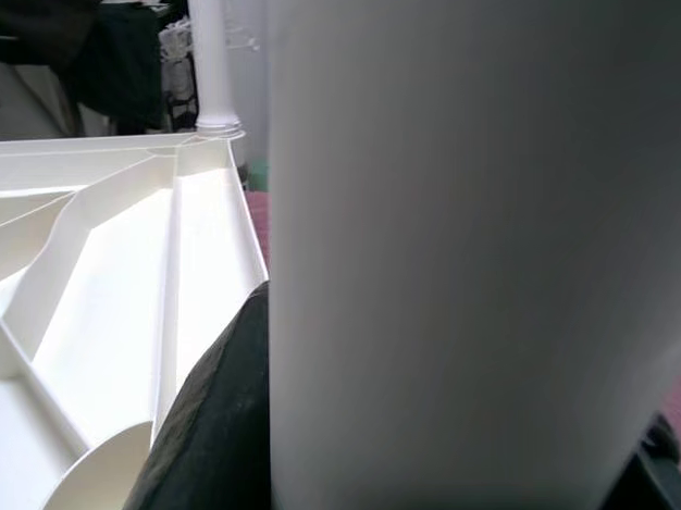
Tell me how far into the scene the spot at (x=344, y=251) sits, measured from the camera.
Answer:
6.2 centimeters.
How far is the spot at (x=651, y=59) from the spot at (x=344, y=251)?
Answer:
4.3 centimeters.
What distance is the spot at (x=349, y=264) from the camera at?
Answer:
6.2 centimeters.
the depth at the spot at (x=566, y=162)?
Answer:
5.4 centimeters.
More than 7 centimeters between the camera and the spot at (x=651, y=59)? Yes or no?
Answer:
No.
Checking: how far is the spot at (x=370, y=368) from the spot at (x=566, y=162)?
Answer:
3.8 centimeters.
